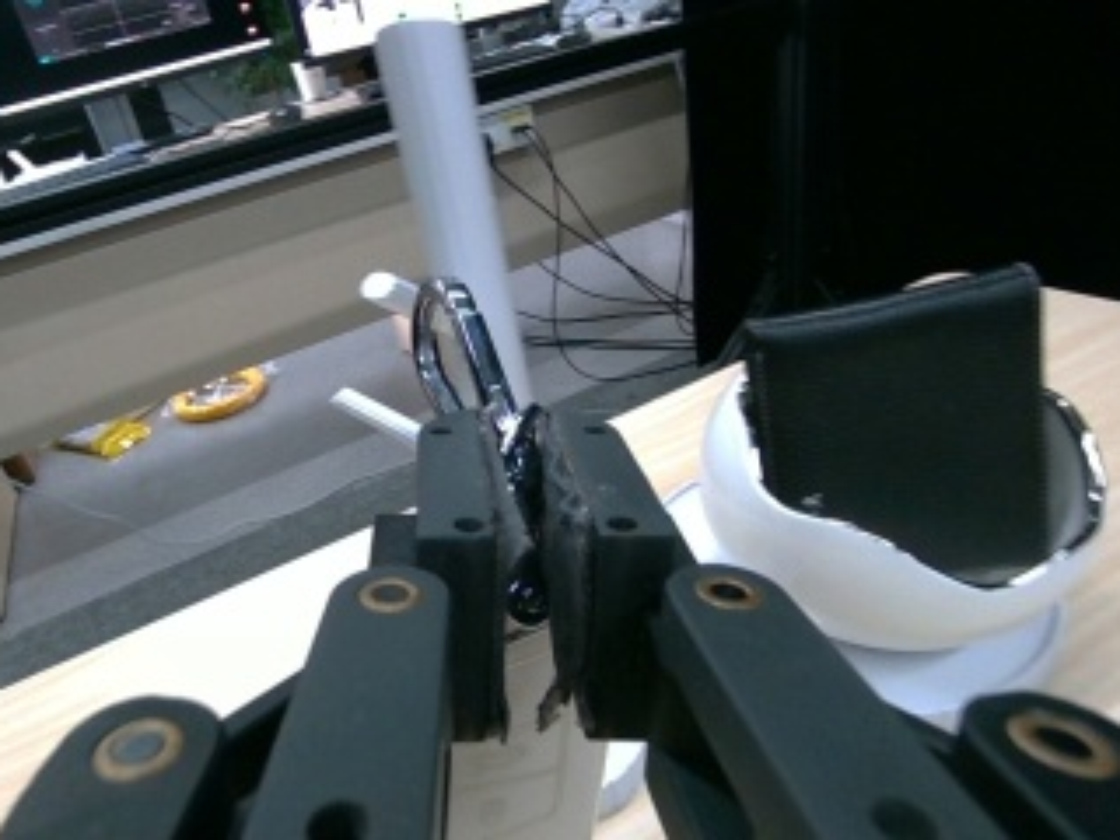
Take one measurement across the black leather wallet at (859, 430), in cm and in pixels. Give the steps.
Real size: about 9.7 cm
Endpoints: (755, 435), (1042, 423)
Apparent size = sqrt((1042 - 755)^2 + (435 - 423)^2) = 287 px
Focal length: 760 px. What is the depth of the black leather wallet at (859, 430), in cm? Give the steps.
Depth = focal length * real size / apparent size = 760 * 9.7 / 287 = 25.7 cm
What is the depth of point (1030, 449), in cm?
26.6
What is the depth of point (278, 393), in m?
2.267
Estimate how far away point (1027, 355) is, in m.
0.261
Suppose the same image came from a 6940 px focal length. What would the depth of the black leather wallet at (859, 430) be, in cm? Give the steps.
Depth = focal length * real size / apparent size = 6940 * 9.7 / 287 = 234.6 cm
